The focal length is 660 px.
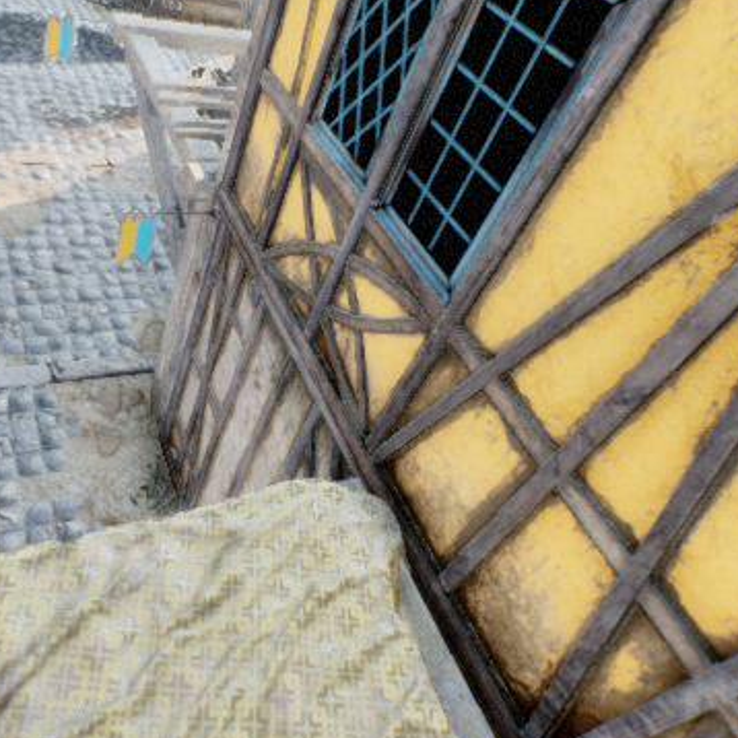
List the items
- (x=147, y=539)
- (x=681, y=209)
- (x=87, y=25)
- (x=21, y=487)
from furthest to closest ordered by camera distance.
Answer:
(x=87, y=25) → (x=21, y=487) → (x=147, y=539) → (x=681, y=209)

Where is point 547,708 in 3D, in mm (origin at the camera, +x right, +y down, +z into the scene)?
(619, 1221, 2678)

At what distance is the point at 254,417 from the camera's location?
15.4ft

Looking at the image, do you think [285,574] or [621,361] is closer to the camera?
[621,361]

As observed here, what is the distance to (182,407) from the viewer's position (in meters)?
5.99

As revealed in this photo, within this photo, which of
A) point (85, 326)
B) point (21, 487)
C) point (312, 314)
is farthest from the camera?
point (85, 326)

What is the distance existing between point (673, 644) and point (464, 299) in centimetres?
131

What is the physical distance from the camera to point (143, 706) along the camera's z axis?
225 cm

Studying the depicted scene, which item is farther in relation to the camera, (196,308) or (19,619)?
(196,308)

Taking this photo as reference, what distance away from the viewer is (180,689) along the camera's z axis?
233cm

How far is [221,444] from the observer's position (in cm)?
527

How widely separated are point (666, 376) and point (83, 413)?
18.9 ft

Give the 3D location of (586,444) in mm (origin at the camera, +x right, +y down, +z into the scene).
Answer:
(696, 234, 2358)

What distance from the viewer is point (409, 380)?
3.08 meters

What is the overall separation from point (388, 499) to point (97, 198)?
7.35 meters

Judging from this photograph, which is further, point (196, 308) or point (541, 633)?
point (196, 308)

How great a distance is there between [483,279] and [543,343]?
0.35m

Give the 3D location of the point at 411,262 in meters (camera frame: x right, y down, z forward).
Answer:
(0.17, -0.49, 2.99)

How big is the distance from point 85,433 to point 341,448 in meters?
3.73

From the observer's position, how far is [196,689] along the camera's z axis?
2.35 metres

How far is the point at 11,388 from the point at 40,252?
7.20 ft

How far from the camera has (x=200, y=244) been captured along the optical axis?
516 centimetres

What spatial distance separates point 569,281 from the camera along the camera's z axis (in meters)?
2.36
